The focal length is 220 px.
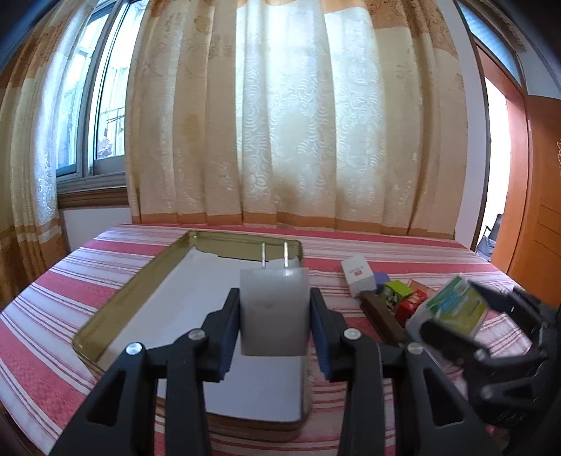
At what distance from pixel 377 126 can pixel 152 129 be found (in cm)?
57.4

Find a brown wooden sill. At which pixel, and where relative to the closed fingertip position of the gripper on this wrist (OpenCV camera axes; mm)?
(93,196), offset (-632, -186, 408)

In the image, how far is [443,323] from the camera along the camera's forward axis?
95 mm

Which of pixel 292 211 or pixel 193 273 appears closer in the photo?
pixel 193 273

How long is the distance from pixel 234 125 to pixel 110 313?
45.6 centimetres

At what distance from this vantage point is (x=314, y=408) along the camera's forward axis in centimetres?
13.6

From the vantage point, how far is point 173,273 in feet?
0.976

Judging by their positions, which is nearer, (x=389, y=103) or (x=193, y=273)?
(x=193, y=273)

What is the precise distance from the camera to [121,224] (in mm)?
519

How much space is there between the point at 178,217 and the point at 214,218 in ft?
0.343

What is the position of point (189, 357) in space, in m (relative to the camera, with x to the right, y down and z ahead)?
(-0.030, 0.041, 0.063)

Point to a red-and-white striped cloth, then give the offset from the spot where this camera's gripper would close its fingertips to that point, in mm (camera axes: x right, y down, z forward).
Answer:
[386, 242], offset (302, -28, 393)

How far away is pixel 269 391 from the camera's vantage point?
0.485 ft

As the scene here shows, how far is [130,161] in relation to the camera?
0.463m

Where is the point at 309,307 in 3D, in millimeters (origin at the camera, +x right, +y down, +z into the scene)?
(18, 34, 105)

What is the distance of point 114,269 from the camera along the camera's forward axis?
0.302m

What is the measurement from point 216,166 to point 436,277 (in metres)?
0.561

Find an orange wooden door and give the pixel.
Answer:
(536, 210)

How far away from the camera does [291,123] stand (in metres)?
0.478

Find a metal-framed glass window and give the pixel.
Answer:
(93, 105)

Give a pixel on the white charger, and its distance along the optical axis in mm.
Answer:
(274, 310), 103 mm

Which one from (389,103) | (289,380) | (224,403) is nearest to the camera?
(224,403)

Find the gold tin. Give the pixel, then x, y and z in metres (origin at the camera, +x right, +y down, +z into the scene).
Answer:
(116,309), at (-0.166, 0.072, 0.171)
